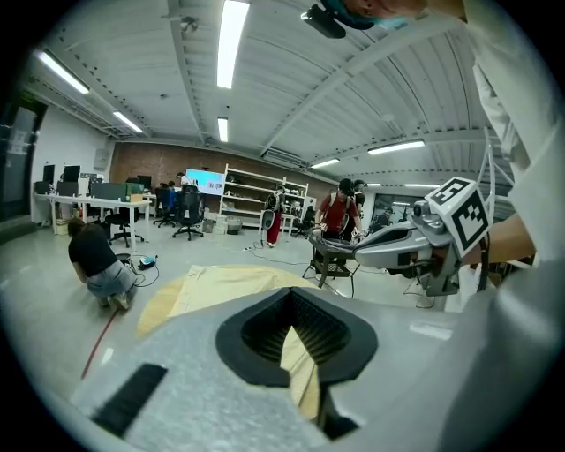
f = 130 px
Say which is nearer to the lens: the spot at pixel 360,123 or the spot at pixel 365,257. The spot at pixel 365,257
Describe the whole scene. A fisheye view shows a gripper in front of a pale yellow cloth on a table, with another gripper bearing black-and-white markers on the right. Behind it is a large room with desks, office chairs, white shelves and a lit screen near a brick wall. Several people are around the room, including one crouching on the left and one in a red top further back.
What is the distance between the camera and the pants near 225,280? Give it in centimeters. 45 cm
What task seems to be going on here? Someone seems to be using a hand-held gripper to handle a piece of pale yellow cloth on a table.
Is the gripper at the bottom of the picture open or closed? It looks at least partly open, with a gap between its black fingers.
